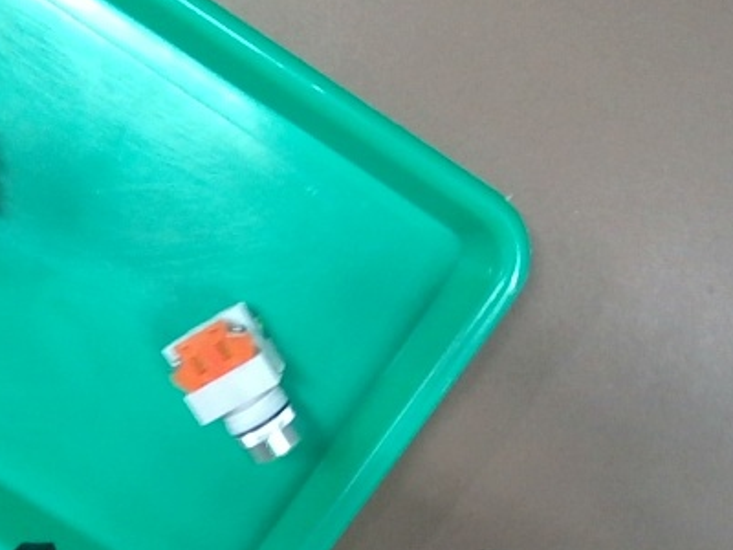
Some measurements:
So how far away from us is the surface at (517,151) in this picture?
Roughly 11.8 inches

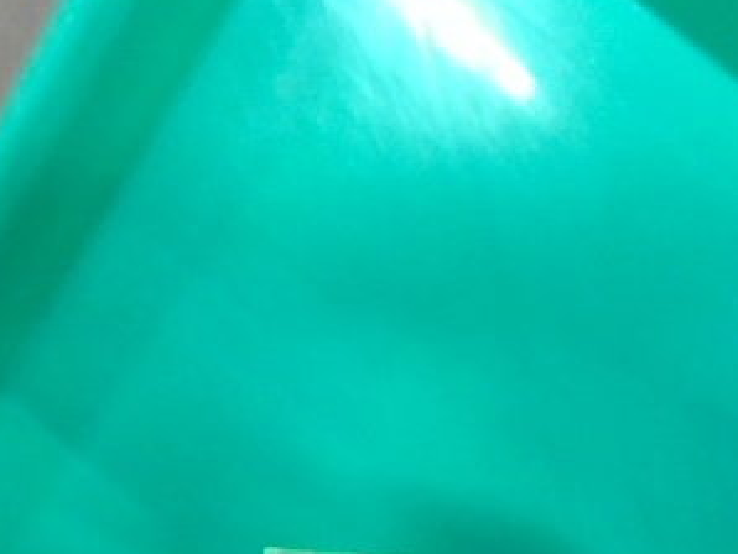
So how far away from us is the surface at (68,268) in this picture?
Roughly 8.7 inches

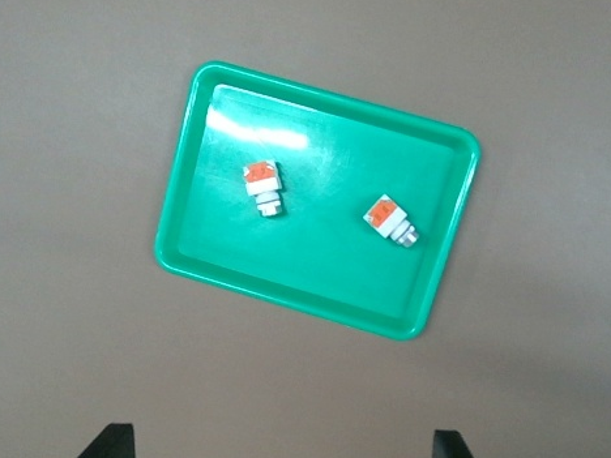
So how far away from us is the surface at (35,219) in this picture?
Roughly 25.6 inches

